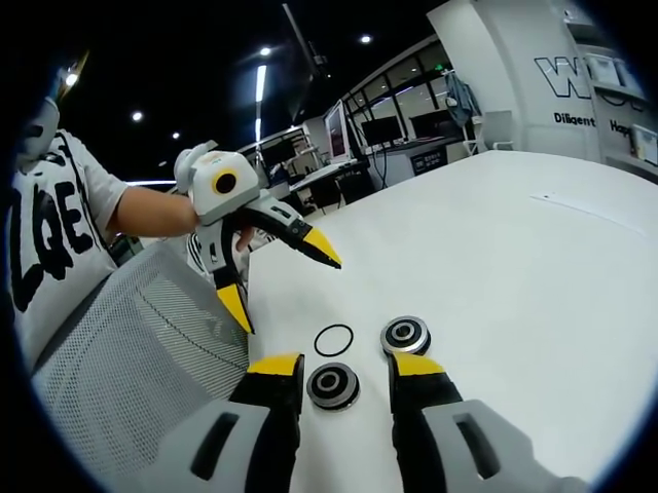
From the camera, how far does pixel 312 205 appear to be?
12.062 ft

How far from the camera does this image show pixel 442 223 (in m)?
0.356

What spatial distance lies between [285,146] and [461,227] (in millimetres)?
3542

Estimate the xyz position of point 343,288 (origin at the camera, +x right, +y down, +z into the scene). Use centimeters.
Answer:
(0.7, 5.0, 29.5)

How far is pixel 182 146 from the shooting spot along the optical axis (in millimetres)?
3209

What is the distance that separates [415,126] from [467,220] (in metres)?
3.256

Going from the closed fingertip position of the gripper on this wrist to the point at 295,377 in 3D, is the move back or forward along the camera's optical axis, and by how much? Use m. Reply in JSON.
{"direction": "back", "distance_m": 0.039}

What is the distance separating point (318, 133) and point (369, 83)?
5.760 ft

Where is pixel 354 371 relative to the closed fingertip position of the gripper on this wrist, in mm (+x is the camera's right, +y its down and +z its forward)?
(9, 45, 49)

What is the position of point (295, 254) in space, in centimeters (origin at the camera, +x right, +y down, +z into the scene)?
(-9.4, 0.5, 46.5)

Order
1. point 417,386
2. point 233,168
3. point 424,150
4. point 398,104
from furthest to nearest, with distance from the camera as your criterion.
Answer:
1. point 398,104
2. point 424,150
3. point 233,168
4. point 417,386

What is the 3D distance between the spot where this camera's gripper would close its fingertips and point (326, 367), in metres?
0.059

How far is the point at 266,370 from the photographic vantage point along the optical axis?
0.088 meters

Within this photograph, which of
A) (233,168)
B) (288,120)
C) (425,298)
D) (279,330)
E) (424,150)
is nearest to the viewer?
(233,168)

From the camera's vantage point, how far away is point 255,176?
0.692ft

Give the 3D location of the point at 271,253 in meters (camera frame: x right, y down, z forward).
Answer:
(-0.168, 0.004, 0.526)

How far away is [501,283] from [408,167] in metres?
1.974

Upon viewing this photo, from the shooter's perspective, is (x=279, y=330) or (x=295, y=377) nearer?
(x=295, y=377)

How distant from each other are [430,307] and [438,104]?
363.0cm

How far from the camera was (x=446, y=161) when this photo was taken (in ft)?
6.471

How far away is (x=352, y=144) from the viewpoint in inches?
29.32

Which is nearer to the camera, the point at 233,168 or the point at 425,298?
the point at 233,168

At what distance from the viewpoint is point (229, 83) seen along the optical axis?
2.267 m

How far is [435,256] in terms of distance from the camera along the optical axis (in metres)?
0.281

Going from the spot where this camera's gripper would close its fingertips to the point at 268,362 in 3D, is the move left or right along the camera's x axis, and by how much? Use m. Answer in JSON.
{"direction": "left", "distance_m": 0.039}

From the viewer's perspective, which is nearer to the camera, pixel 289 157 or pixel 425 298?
pixel 425 298

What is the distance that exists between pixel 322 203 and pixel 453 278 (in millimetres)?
3351
